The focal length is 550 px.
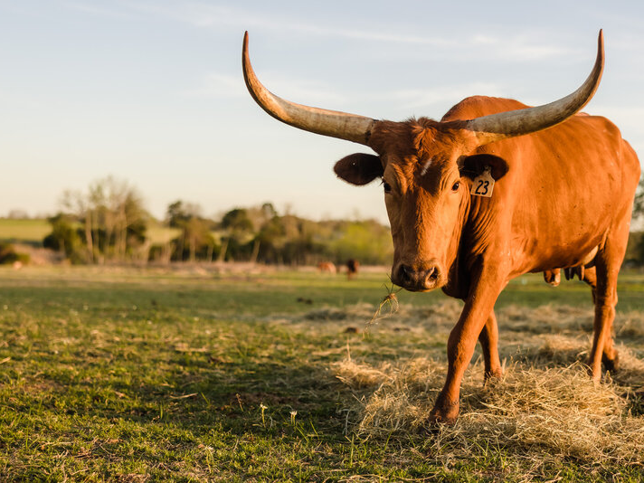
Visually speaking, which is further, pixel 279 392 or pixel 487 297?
pixel 279 392

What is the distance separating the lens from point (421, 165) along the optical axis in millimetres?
3744

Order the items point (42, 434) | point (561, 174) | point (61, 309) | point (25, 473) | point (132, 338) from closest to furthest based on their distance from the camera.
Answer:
point (25, 473)
point (42, 434)
point (561, 174)
point (132, 338)
point (61, 309)

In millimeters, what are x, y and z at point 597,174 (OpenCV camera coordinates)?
(2603, -637, 5176)

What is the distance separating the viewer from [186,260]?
52297mm

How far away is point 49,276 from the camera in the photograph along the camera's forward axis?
1112 inches

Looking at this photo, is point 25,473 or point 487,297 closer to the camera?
point 25,473

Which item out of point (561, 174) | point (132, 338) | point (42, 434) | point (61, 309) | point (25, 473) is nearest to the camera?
point (25, 473)

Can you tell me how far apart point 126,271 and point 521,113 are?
1427 inches

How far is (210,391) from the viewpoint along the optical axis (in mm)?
5164

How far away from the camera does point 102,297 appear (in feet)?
52.9

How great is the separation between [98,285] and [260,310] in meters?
11.3

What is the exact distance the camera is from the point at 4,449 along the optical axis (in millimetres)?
3531

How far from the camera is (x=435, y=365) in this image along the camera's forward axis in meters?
5.46

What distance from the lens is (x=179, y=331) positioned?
29.4 feet

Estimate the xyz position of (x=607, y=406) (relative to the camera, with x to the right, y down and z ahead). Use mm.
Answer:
(2179, 1260, 4178)

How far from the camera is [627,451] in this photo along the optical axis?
133 inches

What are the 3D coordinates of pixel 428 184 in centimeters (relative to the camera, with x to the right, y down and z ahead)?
(72, -38, 372)

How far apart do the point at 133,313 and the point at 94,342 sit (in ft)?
13.1

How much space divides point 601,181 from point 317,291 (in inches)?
670

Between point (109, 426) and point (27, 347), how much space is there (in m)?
3.70

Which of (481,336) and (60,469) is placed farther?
(481,336)

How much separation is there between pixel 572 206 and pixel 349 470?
122 inches
